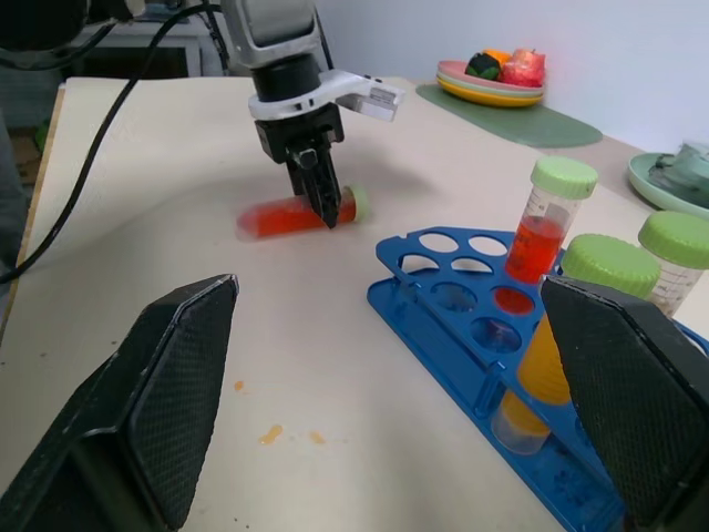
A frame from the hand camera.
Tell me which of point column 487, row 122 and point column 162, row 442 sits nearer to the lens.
point column 162, row 442
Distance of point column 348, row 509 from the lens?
20.2 centimetres
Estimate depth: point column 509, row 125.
68.9 centimetres
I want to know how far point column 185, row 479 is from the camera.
7.0 centimetres
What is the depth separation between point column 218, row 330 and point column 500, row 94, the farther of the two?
63.7 centimetres
